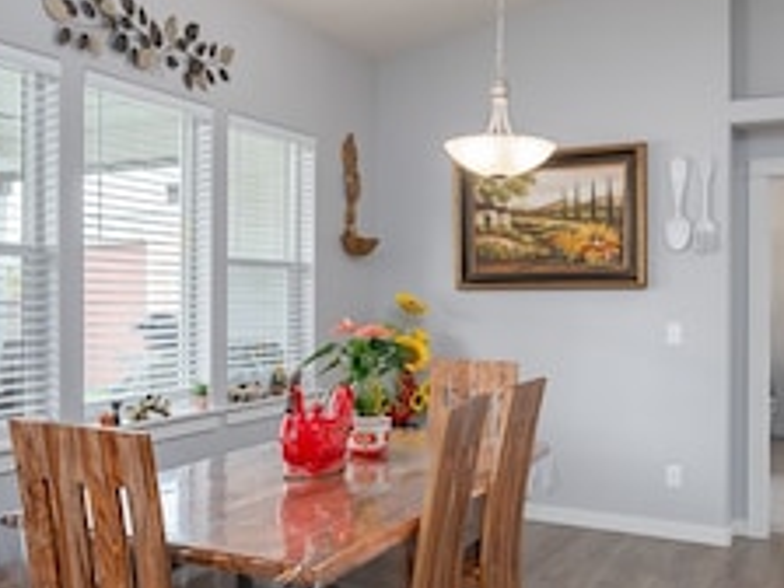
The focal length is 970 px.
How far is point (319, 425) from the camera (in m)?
3.06
